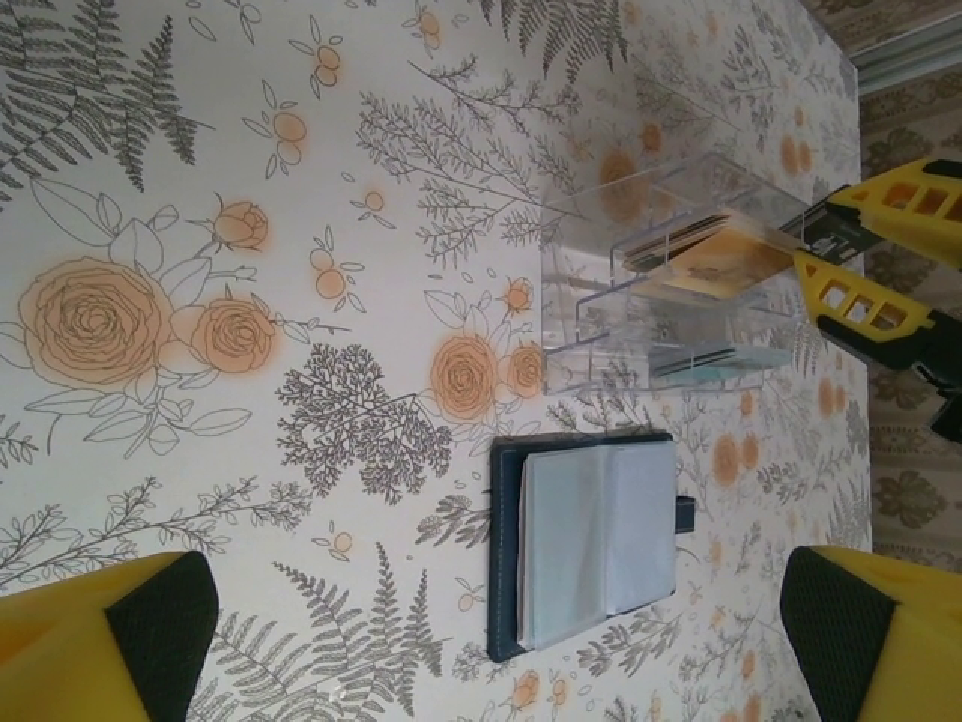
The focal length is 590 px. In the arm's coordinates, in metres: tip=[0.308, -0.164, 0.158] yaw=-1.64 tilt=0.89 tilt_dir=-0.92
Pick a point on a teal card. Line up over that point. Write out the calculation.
Teal card: pixel (722, 360)
Spot straight below the gripper: (212, 495)
Gap right in the image ≈ 0.267 m
Gap up in the image ≈ 0.055 m
Image right, in the arm's axes = (cos(yaw), sin(yaw)) = (cos(-1.64), sin(-1.64)) = (-0.069, -0.998)
Image up, in the arm's axes = (-sin(yaw), cos(yaw)) = (0.998, -0.069)
Move = gap right × image right + gap up × image up = 0.267 × (-0.069, -0.998) + 0.055 × (0.998, -0.069) = (0.036, -0.270) m
New position = tip + move = (0.308, -0.164) + (0.036, -0.270) = (0.344, -0.434) m
Length of the move = √(0.036² + (-0.270)²) = 0.272 m
Lined up before the move (within 0.02 m)? 0.272 ≥ 0.02, so no
